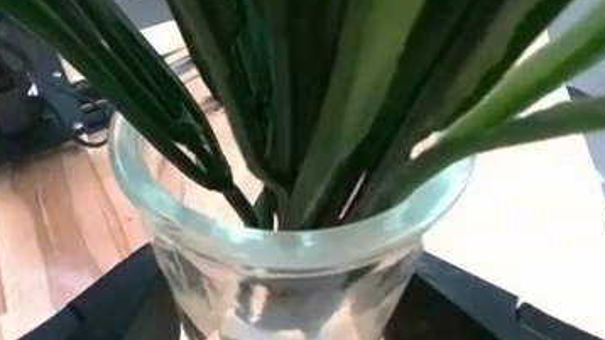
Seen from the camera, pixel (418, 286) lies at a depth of 3.5 inches.
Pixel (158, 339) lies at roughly 3.2 inches from the camera.
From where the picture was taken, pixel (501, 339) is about 2.7 inches away.
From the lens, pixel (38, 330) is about 2.5 inches away.
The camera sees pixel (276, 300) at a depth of 2.9 inches.
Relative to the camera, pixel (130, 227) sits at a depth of 16.6 inches.
